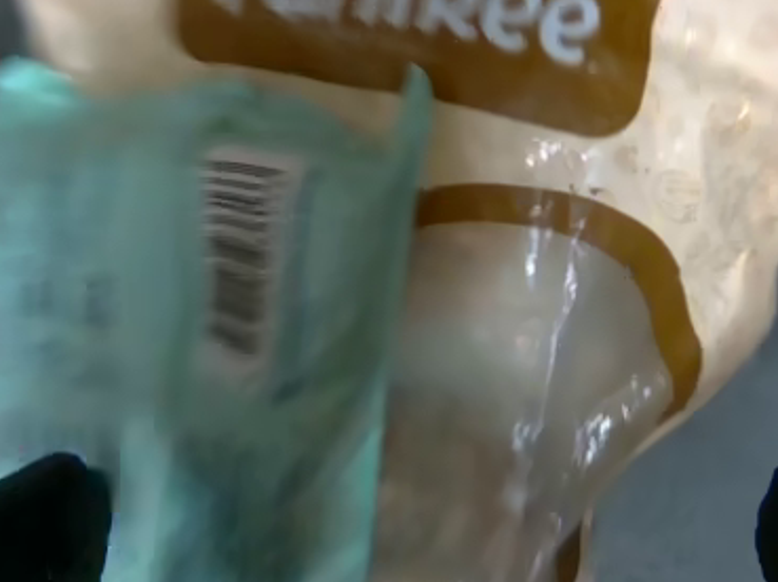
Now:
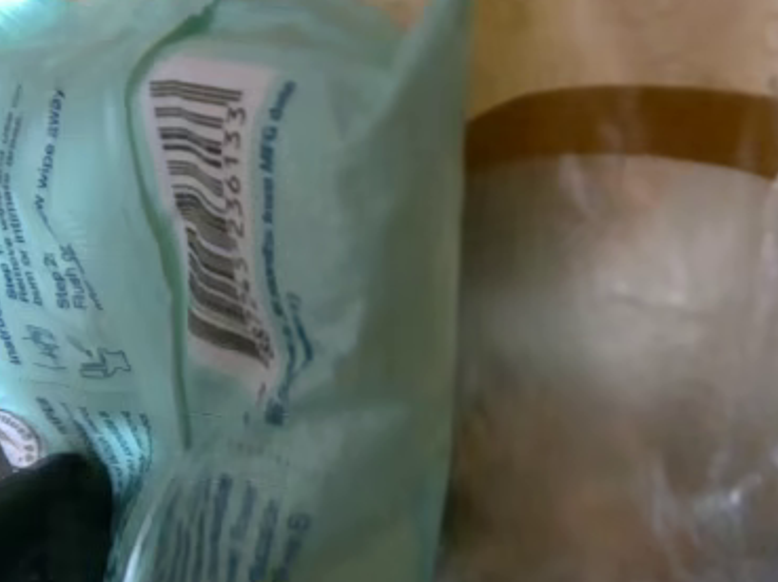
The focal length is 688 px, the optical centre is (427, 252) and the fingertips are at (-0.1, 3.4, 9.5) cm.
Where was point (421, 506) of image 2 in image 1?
[367, 453]
